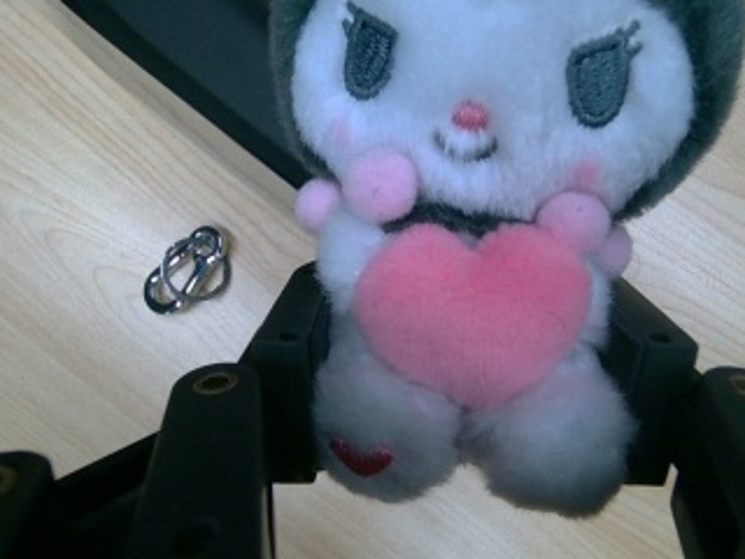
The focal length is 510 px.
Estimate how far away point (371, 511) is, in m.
0.24
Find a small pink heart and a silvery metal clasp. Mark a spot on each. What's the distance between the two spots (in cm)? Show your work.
Small pink heart: at (350, 455), depth ≈ 7.6 cm
Silvery metal clasp: at (201, 250), depth ≈ 23.5 cm
Gap across the image ≈ 9.6 cm
Depth gap = 23.5 − 7.6 = 15.9 cm
Total distance = √(gap across the image² + depth gap²) = √(9.6² + 15.9²) = 18.6 cm
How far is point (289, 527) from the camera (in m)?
0.24
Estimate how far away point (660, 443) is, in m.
0.08
